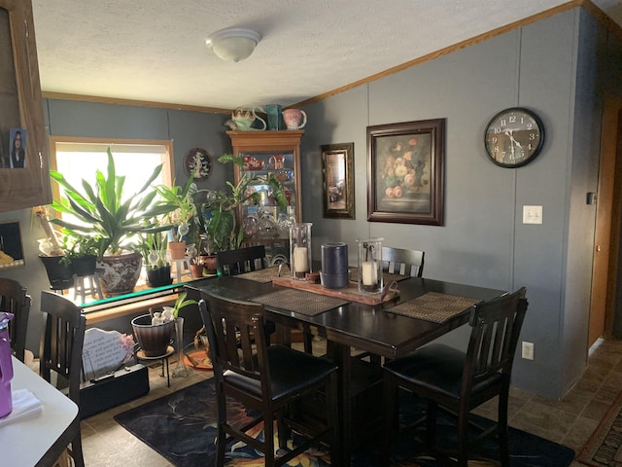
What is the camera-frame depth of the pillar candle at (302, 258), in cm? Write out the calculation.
Edges: (300, 246), (301, 273)
Actual size across the view ≈ 15.9 cm
Size in the image = sqrt((301 - 300)^2 + (273 - 246)^2) = 27 px
Focal length ≈ 440 px
Depth = focal length * actual size / size in the image = 440 * 15.9 / 27 = 259.1 cm
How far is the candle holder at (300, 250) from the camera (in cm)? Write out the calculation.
Edges: (300, 223), (300, 279)
Actual size across the view ≈ 33.2 cm
Size in the image = 279 - 223 = 56 px
Depth = focal length * actual size / size in the image = 440 * 33.2 / 56 = 260.9 cm
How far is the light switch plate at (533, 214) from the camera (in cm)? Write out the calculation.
Edges: (522, 214), (542, 214)
Actual size across the view ≈ 13.3 cm
Size in the image = 542 - 522 = 20 px
Depth = focal length * actual size / size in the image = 440 * 13.3 / 20 = 292.6 cm
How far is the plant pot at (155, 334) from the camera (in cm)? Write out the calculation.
Edges: (149, 314), (149, 357)
Actual size across the view ≈ 30.3 cm
Size in the image = 357 - 314 = 43 px
Depth = focal length * actual size / size in the image = 440 * 30.3 / 43 = 310.0 cm
